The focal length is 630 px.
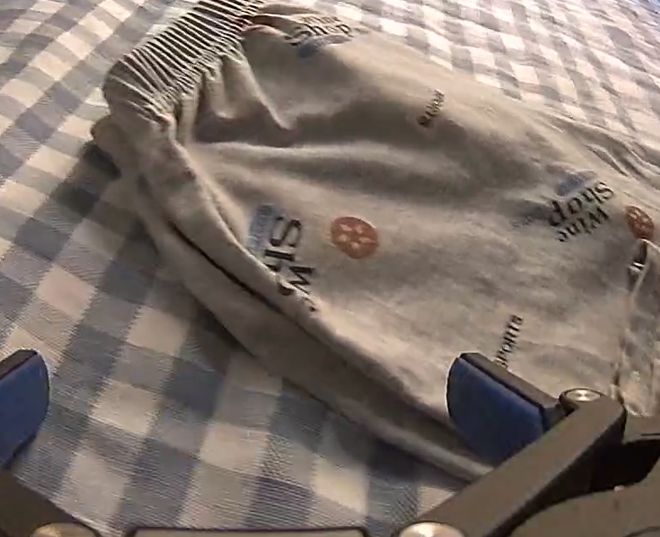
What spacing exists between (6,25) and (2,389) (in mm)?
220

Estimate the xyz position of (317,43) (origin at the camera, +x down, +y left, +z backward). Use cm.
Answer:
(-9.0, 0.4, -24.2)

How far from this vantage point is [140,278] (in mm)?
181

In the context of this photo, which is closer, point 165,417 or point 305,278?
point 165,417

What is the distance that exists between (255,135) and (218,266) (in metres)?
0.06

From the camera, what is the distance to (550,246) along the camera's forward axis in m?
0.24

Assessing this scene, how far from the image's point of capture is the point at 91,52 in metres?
0.26

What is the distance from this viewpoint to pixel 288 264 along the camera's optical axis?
0.19 meters

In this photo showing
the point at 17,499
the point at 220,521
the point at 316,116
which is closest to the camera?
the point at 17,499

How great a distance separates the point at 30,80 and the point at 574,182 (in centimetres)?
23.2

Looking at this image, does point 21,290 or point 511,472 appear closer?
point 511,472

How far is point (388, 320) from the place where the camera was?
0.639 ft

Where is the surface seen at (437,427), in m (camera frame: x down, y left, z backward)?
(0.044, -0.030, -0.170)

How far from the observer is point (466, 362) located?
138 millimetres

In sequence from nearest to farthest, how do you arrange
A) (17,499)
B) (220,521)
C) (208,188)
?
(17,499) → (220,521) → (208,188)

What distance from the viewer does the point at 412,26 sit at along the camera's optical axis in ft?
1.25

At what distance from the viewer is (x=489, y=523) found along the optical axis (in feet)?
0.23

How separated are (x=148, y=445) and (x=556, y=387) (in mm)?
131

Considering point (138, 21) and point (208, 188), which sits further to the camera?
point (138, 21)

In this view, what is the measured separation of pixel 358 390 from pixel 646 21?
65.8 cm

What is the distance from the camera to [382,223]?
0.21 metres

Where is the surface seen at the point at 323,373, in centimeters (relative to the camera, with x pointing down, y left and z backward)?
(2.9, 0.1, -17.2)

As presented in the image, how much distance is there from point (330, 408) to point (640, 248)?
157 mm
